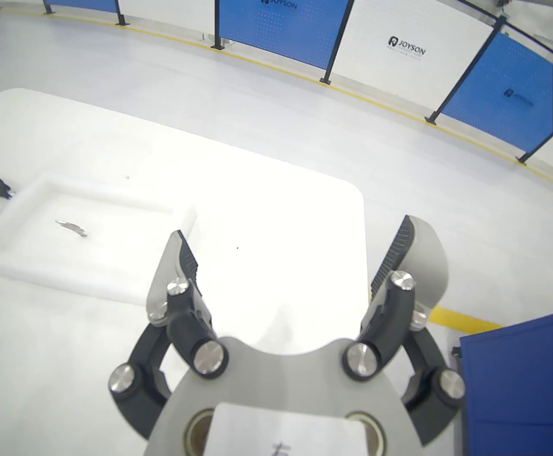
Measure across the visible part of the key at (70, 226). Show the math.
Actual span: about 4.6 cm
Opposite edges: (58, 220), (86, 234)
Span in pixels = sqrt((86 - 58)^2 + (234 - 220)^2) = 31 px
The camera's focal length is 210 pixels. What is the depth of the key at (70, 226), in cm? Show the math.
Depth = focal length * actual span / span in pixels = 210 * 4.6 / 31 = 31.2 cm
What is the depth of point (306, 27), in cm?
230.7
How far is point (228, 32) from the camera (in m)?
2.500
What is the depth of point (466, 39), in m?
1.959
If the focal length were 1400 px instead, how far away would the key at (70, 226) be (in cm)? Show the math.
Depth = focal length * actual span / span in pixels = 1400 * 4.6 / 31 = 207.7 cm
